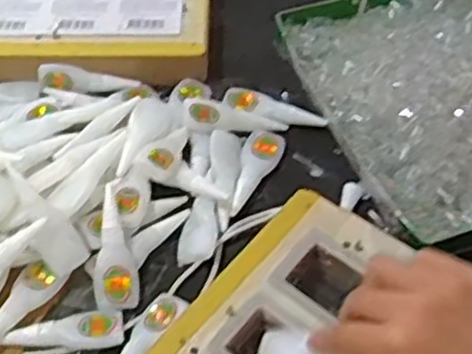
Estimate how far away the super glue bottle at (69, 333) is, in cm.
47.9
